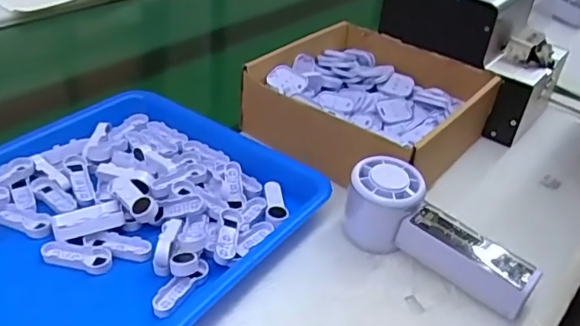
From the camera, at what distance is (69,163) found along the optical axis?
0.467m

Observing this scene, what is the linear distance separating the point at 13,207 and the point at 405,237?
12.19 inches

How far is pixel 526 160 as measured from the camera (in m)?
0.561

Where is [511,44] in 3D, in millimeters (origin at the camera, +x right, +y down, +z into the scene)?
(243, -130, 590)

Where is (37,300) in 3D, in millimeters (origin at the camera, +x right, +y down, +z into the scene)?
(-174, 94, 369)

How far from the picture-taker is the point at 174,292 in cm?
37.2

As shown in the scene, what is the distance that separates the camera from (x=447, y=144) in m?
0.511

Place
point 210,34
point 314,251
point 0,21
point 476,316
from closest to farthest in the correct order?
point 476,316, point 314,251, point 0,21, point 210,34

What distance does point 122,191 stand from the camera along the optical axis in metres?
0.427

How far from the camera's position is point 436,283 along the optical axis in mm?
409

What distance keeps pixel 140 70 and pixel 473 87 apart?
73.3cm

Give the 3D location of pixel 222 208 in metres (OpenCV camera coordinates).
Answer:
(-0.055, 0.037, 0.435)

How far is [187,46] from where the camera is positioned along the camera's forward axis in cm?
108.2

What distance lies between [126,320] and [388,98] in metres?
0.372

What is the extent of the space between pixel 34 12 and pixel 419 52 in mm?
541

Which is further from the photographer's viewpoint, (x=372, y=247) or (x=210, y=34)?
(x=210, y=34)

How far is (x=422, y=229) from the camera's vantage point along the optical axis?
406 mm

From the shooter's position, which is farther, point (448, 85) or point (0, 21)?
point (0, 21)

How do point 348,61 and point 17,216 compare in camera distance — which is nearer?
point 17,216

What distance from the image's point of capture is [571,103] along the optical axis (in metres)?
0.686

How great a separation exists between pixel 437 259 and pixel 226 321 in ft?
0.536

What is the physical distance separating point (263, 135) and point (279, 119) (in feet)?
0.099

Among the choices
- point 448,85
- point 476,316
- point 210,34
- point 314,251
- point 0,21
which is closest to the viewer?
point 476,316
